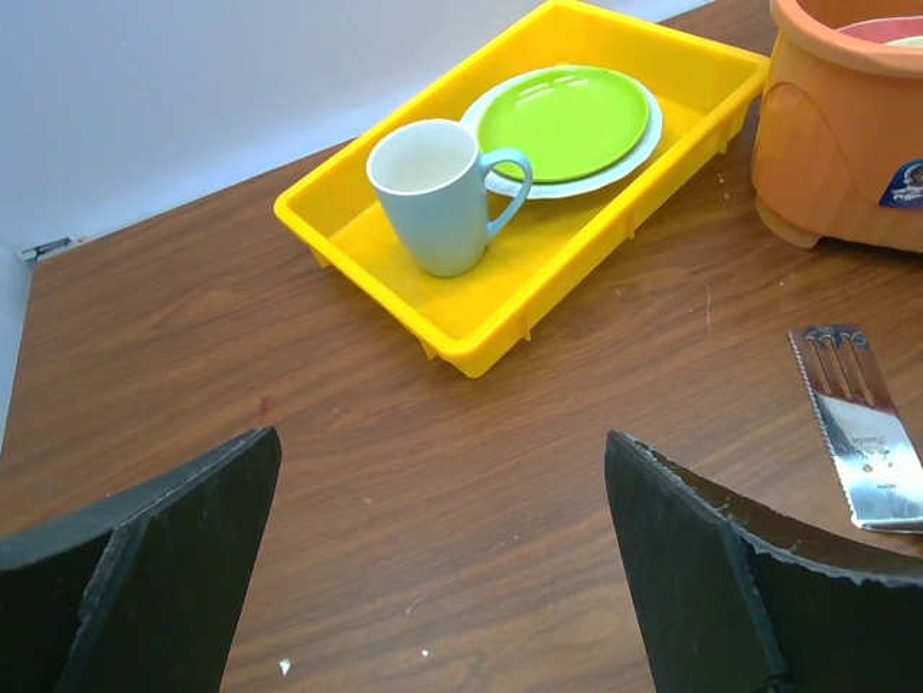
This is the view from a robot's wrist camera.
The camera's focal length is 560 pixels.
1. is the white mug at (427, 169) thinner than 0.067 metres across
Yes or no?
No
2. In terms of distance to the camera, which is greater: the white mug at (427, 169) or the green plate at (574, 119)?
The green plate
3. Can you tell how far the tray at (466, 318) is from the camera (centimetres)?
~44.7 centimetres
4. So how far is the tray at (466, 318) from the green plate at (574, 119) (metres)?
~0.208 metres
